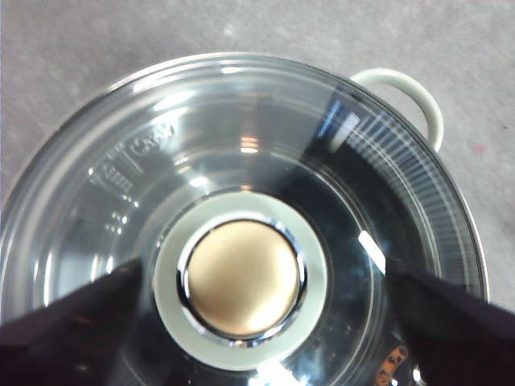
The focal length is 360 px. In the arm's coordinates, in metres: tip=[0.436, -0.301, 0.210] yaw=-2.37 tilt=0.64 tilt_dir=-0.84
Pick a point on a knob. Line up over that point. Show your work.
Knob: at (241, 277)
Going straight down, the gripper lands at: (263, 267)
Gap right in the image ≈ -0.008 m
Gap up in the image ≈ -0.004 m
Image right, in the arm's axes = (cos(yaw), sin(yaw)) = (cos(-2.37), sin(-2.37)) = (-0.717, -0.697)
Image up, in the arm's axes = (-sin(yaw), cos(yaw)) = (0.697, -0.717)
Move = gap right × image right + gap up × image up = -0.008 × (-0.717, -0.697) + (-0.004) × (0.697, -0.717) = (0.003, 0.008) m
Goal = tip + move = (0.436, -0.301) + (0.003, 0.008) = (0.439, -0.293) m
Length of the move = √(0.003² + 0.008²) = 0.009 m
Already lined up (within 0.02 m)? 0.009 < 0.02, so yes
